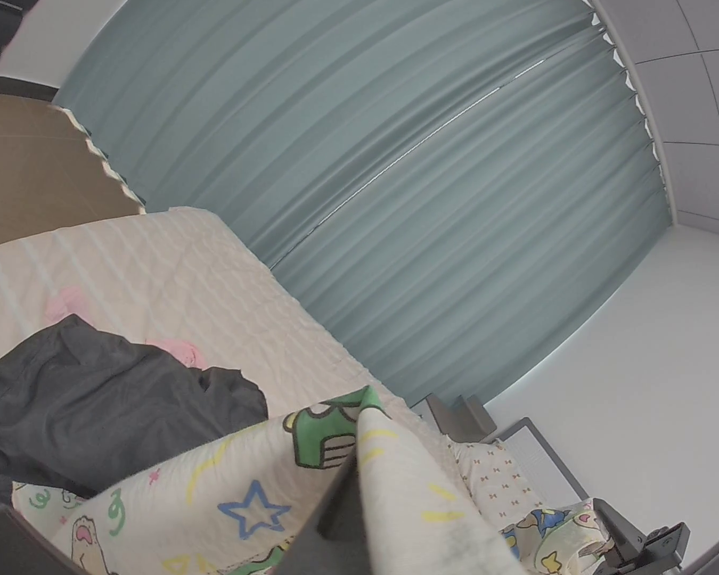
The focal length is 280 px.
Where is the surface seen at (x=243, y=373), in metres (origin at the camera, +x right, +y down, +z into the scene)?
(-0.260, 0.190, 0.582)

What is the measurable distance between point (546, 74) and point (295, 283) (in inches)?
70.13

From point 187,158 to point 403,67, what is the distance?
3.624 feet

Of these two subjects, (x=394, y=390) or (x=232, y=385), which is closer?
(x=232, y=385)

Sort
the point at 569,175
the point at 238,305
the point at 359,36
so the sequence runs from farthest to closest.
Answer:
the point at 569,175 > the point at 359,36 > the point at 238,305

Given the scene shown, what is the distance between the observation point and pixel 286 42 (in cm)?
99.6

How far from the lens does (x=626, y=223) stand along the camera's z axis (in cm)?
138.9

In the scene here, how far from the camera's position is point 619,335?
52.15 inches

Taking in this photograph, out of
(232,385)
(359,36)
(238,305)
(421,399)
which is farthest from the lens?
(421,399)

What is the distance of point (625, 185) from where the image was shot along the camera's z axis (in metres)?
1.301

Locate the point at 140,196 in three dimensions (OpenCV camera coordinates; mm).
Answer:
(-1134, -465, 1184)

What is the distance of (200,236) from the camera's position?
0.807 m

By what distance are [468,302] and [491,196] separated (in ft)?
1.990

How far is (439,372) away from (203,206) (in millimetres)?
1638

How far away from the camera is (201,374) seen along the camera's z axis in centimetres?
41.0

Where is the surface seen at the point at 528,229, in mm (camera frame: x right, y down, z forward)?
(954, -335, 1378)

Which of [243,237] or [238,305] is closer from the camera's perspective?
[238,305]

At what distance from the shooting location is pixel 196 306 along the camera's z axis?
1.973 ft

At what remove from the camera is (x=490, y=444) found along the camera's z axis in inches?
53.13

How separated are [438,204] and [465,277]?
1.427 ft

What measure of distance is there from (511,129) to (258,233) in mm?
1387

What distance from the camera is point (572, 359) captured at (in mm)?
1497

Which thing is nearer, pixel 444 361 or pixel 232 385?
pixel 232 385
